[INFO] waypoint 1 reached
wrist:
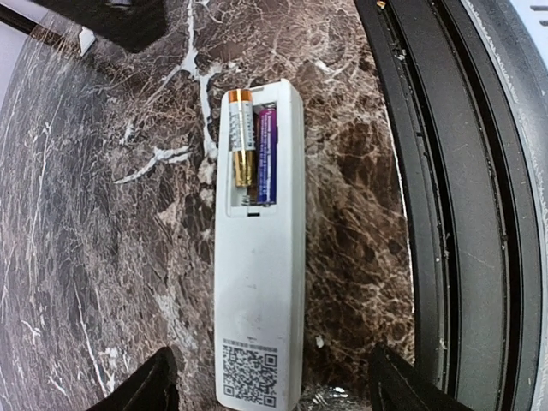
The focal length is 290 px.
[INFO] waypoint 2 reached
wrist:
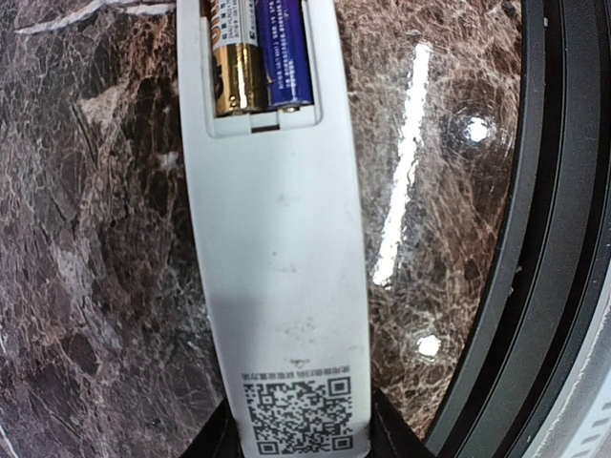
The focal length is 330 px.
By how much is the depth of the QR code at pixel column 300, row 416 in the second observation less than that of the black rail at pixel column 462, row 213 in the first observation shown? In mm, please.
30 millimeters
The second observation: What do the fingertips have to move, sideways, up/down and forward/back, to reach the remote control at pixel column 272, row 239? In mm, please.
7 millimeters to the left, then 59 millimeters up, then 3 millimeters back
